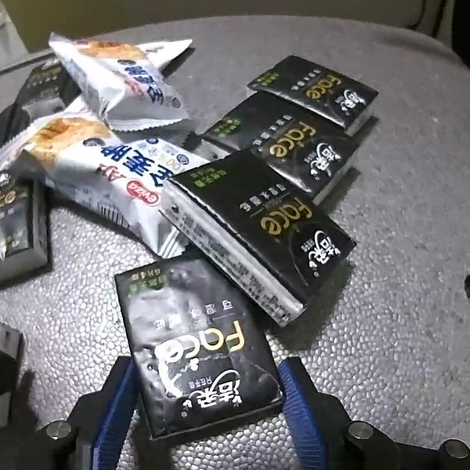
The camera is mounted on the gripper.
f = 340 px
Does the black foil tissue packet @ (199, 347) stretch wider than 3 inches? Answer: No
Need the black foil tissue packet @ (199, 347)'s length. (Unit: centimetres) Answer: It's 6.5 centimetres long.
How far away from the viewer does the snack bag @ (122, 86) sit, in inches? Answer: It's roughly 5.5 inches from the lens.
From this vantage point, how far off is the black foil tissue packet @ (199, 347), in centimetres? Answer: Somewhere near 11.7 centimetres.
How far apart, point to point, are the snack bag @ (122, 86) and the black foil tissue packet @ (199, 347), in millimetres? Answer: Somewhere around 123 millimetres.
